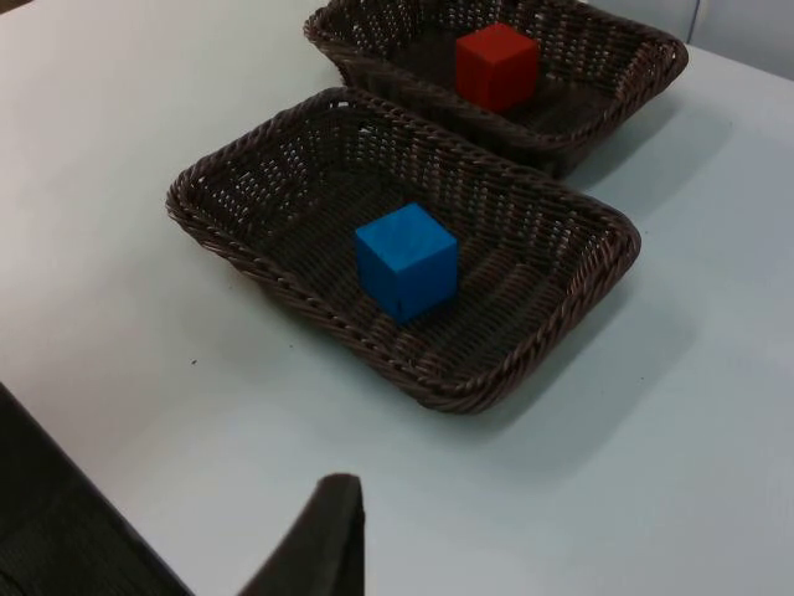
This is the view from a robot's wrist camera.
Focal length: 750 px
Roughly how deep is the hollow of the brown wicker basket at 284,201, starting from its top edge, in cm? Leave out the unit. 5.2
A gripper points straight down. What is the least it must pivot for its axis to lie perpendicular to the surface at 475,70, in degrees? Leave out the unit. 89
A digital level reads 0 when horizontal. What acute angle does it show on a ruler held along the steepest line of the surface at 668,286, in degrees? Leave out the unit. 0
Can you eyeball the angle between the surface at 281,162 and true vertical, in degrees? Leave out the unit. 20
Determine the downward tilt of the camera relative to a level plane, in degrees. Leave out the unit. 47
